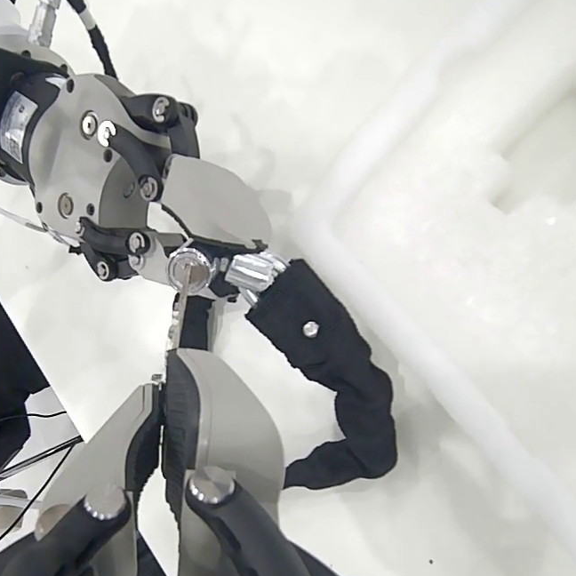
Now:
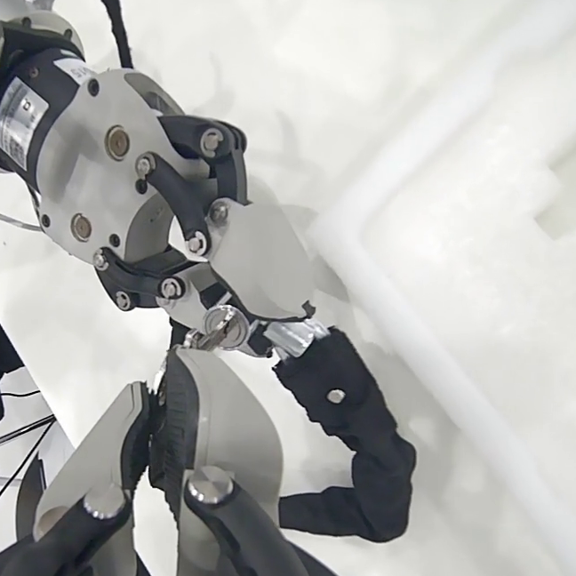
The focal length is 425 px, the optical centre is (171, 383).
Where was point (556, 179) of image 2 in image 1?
[505, 160]
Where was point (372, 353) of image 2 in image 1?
hidden
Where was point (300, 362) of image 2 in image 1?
moved
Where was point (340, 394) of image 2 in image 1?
moved
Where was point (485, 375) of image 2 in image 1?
[456, 344]
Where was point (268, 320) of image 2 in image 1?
moved
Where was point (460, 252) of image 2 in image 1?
[423, 234]
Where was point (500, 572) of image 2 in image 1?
[496, 545]
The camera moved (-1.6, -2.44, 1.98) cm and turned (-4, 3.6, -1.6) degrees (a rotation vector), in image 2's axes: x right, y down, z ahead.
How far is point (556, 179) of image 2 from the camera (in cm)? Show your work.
In image 1: (505, 160)
Lens distortion: too large to triangulate
Depth by eye ≈ 15.3 cm
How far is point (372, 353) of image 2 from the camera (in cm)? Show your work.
In image 1: hidden, so can't triangulate
Depth by eye ≈ 23.5 cm
